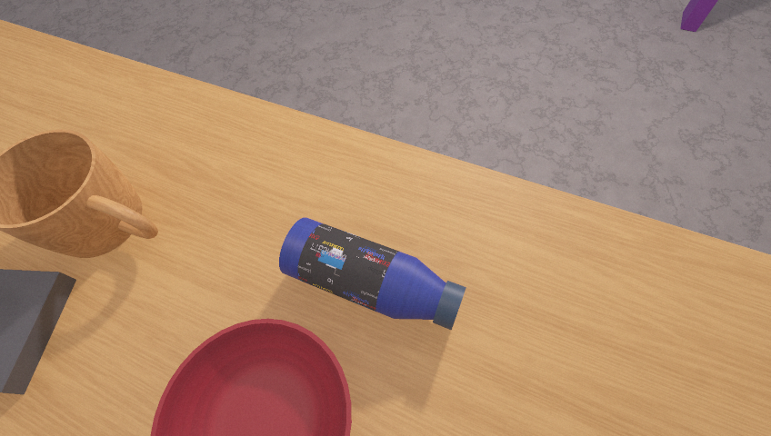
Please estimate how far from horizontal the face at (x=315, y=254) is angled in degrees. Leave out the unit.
20

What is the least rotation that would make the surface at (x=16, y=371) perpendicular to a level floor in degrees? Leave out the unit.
1

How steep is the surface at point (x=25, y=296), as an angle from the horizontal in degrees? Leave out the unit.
0

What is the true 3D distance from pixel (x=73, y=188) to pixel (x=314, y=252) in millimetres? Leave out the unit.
240

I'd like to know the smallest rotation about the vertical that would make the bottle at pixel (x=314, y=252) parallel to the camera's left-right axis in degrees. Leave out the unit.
23

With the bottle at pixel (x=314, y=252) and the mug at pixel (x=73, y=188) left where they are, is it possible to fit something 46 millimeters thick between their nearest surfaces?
Yes

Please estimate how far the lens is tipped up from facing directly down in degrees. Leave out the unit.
28

